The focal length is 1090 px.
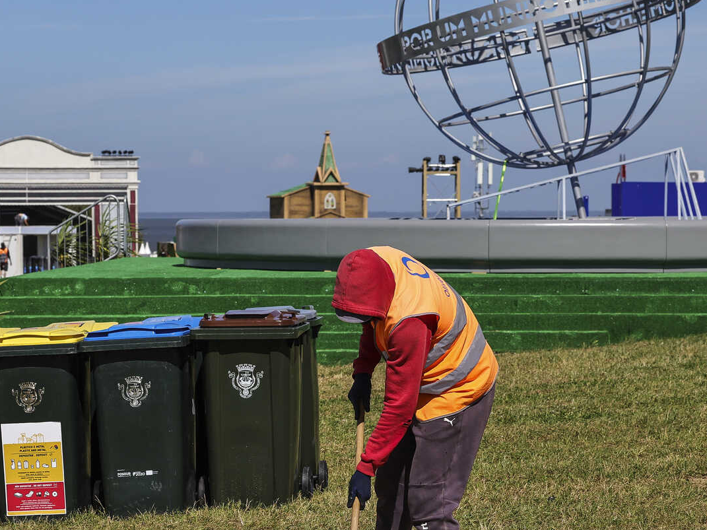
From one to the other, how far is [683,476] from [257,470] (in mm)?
2934

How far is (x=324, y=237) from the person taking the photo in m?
14.4

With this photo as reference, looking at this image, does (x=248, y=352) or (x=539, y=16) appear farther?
(x=539, y=16)

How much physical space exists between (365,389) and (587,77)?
12562mm

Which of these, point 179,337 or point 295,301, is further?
point 295,301

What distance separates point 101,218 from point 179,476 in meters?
16.8

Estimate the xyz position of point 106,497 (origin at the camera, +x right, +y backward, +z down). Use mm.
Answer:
(-1522, -6627, 1438)

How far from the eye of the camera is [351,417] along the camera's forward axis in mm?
9650

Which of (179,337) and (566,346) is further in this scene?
(566,346)

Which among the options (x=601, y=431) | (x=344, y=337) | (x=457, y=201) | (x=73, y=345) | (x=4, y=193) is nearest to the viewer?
(x=73, y=345)

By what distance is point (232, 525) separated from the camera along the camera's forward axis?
6419 millimetres

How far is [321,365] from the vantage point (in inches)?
496

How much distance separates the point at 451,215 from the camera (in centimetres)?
2055

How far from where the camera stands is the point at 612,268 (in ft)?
46.8

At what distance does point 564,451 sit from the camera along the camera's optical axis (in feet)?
27.0

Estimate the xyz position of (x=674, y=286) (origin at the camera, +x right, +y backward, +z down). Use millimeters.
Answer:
(3935, -13671, 272)

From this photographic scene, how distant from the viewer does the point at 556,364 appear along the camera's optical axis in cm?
1167

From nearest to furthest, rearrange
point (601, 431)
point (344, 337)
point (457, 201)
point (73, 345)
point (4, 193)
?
point (73, 345), point (601, 431), point (344, 337), point (457, 201), point (4, 193)

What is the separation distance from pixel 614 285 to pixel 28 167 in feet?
134

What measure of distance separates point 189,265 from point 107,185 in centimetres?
3589

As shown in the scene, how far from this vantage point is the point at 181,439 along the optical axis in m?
6.67

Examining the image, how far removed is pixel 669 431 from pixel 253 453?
12.1 ft

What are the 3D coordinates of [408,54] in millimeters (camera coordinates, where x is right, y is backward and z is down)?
(805, -16101, -3080)
